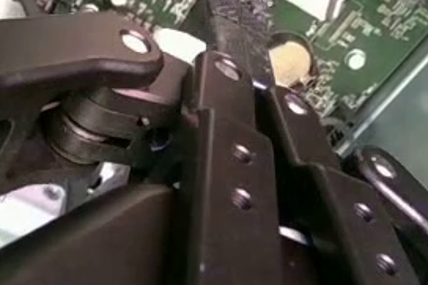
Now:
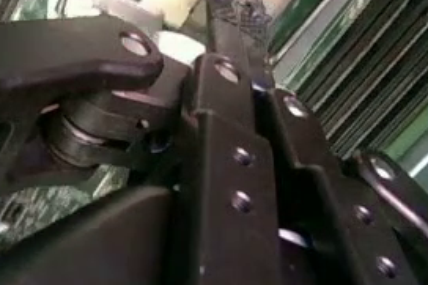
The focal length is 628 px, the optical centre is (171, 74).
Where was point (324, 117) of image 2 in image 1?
out of view
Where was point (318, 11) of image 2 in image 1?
out of view
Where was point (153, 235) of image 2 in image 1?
on the gripper
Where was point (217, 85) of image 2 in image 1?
on the gripper
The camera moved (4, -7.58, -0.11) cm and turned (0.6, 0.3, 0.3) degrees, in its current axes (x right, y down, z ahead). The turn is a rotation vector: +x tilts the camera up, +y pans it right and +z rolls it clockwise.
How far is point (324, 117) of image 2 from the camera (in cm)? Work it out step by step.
Match in image 1: out of view, so can't triangulate
Estimated depth: about 19.9 cm
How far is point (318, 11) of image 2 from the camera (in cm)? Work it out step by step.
Match in image 1: out of view, so can't triangulate
Estimated depth: about 18.1 cm
